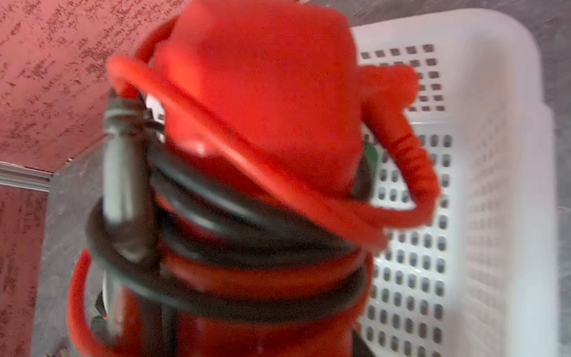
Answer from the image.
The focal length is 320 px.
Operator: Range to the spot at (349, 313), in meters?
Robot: 0.068 m
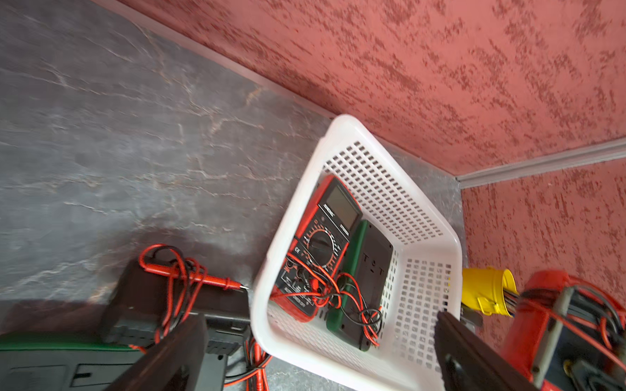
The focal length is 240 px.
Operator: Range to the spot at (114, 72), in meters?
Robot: 0.251 m
